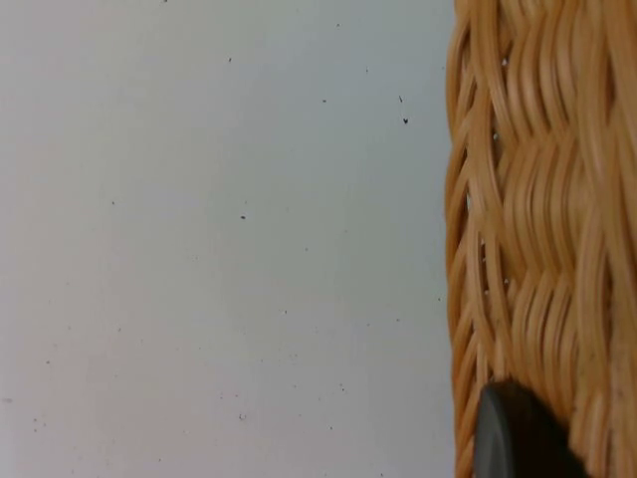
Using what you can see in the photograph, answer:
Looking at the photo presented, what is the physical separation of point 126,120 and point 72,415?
0.112 m

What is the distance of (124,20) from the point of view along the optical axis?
0.239 meters

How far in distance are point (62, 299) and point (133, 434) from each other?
5.7 cm

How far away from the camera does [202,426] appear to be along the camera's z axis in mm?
243

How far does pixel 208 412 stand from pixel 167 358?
0.090 feet

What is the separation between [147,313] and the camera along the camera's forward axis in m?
0.236

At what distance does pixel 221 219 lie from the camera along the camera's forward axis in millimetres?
251

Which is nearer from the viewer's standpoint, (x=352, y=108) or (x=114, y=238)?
(x=114, y=238)

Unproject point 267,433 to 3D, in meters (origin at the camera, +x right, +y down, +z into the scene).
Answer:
(-0.023, 0.076, 0.255)

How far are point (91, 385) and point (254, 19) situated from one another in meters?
0.162

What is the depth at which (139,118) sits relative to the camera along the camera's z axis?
0.784 ft

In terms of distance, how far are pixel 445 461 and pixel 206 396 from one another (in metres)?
0.123

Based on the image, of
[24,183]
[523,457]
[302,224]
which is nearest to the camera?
[523,457]

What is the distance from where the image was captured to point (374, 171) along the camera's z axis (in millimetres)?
285

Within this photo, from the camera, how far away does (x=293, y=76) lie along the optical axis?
0.878 feet

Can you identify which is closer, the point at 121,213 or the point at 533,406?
the point at 533,406

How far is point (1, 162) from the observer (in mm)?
217

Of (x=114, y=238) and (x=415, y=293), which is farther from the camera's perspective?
(x=415, y=293)

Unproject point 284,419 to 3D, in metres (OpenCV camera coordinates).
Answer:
(-0.016, 0.072, 0.259)

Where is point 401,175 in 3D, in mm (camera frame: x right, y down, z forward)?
(38, -35, 291)

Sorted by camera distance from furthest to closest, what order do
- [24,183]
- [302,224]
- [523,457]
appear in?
[302,224] > [24,183] > [523,457]

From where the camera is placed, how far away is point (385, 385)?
28.1cm

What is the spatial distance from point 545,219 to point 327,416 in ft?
0.609
